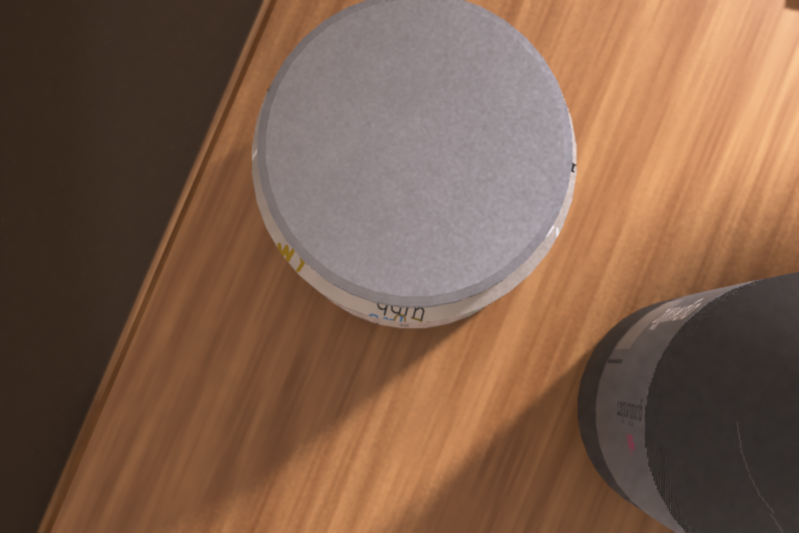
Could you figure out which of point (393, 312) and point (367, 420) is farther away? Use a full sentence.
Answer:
Checking point (393, 312) against point (367, 420), the farther from the camera turns out to be point (367, 420).
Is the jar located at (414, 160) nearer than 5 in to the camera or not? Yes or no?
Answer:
No
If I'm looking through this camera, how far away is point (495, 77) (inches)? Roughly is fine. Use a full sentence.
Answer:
The distance from the camera to point (495, 77) is 13 in.
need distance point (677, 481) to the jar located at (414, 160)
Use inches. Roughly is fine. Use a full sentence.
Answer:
The distance of point (677, 481) from the jar located at (414, 160) is about 4 in.
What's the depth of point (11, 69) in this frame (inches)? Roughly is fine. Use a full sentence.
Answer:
Measured from the camera, point (11, 69) is 30 in away.
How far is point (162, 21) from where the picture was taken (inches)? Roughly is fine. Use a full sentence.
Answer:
From the lens, point (162, 21) is about 41 in away.
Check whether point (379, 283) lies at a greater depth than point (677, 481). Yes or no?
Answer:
Yes
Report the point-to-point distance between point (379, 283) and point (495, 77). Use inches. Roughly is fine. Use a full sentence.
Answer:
Between point (379, 283) and point (495, 77), the distance is 2 in.
